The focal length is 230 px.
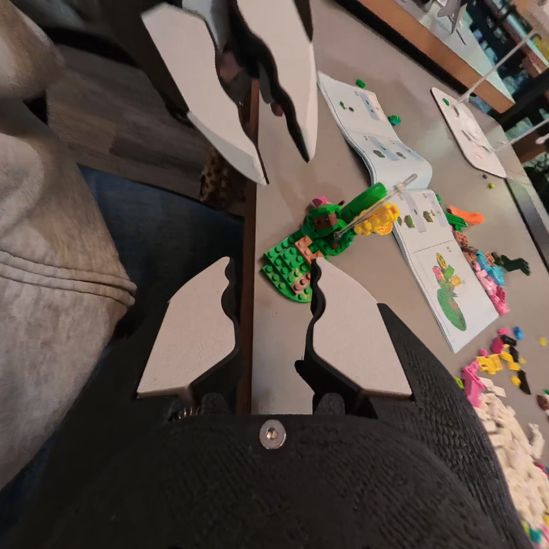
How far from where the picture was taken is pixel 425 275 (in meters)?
0.263

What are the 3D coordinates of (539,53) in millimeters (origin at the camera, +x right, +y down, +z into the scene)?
(1866, -1560, 1622)

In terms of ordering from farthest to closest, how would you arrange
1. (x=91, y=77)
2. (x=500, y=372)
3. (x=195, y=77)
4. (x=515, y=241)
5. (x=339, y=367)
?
(x=91, y=77)
(x=515, y=241)
(x=500, y=372)
(x=195, y=77)
(x=339, y=367)

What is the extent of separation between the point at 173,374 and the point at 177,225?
26.7 centimetres

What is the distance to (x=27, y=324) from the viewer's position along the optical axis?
131 millimetres

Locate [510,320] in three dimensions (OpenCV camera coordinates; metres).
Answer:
(0.319, 0.062, 0.311)

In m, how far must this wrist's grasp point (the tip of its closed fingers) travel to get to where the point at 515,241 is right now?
0.515

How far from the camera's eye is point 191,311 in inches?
3.47

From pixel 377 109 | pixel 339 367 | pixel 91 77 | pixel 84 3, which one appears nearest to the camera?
pixel 339 367

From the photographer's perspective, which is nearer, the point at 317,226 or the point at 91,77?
the point at 317,226

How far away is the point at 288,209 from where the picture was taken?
21.1 cm

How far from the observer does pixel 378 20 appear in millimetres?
521

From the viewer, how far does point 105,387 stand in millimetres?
63

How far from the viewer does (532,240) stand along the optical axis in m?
0.453

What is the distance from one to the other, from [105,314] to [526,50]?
107.10 inches

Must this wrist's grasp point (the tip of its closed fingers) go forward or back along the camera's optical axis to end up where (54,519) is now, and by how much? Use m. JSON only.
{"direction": "back", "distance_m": 0.103}

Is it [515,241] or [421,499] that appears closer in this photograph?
[421,499]

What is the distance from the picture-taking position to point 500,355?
0.876 feet

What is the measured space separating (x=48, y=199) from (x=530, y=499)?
45.3 centimetres

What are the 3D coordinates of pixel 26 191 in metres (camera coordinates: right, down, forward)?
(-0.138, -0.046, 0.128)

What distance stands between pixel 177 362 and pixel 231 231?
295 mm

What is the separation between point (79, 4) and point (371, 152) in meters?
0.292

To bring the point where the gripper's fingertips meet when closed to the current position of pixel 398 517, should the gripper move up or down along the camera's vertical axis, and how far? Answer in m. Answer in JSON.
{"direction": "down", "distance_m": 0.050}

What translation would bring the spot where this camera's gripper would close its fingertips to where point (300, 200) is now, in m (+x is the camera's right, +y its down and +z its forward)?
(0.026, -0.063, 0.077)

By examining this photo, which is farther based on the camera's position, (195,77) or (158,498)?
(195,77)

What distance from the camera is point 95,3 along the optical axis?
0.560ft

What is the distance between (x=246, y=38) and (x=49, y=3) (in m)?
0.169
